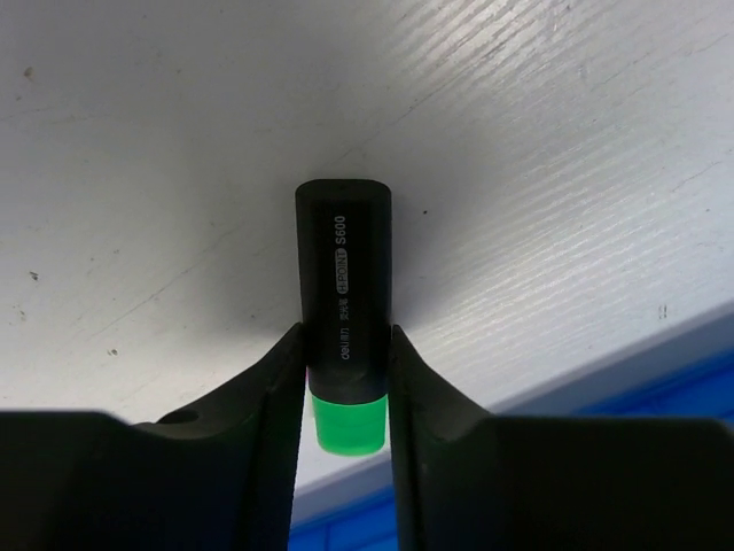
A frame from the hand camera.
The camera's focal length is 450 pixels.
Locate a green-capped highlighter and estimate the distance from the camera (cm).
(x=342, y=264), 11.7 cm

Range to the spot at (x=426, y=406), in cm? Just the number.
8.3

